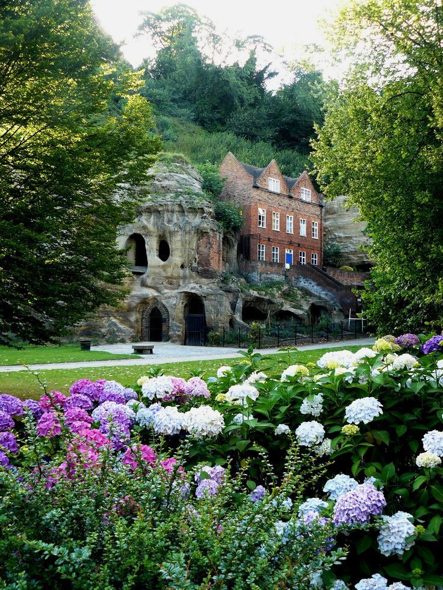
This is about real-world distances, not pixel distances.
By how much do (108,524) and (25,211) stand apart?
8.05 m

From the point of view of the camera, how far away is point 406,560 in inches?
113

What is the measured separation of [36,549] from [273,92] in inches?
2762

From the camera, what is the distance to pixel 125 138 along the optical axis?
35.3ft

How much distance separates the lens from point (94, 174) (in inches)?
397

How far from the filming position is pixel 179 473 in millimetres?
3021

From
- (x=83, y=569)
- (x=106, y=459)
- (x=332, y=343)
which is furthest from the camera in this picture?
(x=332, y=343)

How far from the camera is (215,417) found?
11.9 ft

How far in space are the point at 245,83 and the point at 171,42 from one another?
1352 cm

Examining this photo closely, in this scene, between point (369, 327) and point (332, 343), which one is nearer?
point (332, 343)

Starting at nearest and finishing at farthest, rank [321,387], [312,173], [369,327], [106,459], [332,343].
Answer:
[106,459]
[321,387]
[312,173]
[332,343]
[369,327]

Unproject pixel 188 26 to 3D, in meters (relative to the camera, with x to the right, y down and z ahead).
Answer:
(-4.30, -35.19, 64.69)

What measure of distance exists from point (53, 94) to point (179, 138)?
44.3 metres

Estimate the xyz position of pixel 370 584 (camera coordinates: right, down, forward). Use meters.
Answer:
(0.83, 1.61, 2.75)

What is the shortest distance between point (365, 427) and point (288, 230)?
39979 mm

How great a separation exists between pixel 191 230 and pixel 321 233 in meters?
17.8

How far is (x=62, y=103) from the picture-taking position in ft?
32.0

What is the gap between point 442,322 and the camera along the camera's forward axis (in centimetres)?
1230

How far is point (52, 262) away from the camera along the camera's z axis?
9.91 metres

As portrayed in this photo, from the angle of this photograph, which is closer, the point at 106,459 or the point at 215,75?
the point at 106,459

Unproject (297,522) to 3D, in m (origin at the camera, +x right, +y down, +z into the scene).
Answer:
(0.41, 1.25, 2.70)

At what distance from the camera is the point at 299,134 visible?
6278cm

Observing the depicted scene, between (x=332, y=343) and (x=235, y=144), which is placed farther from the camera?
(x=235, y=144)
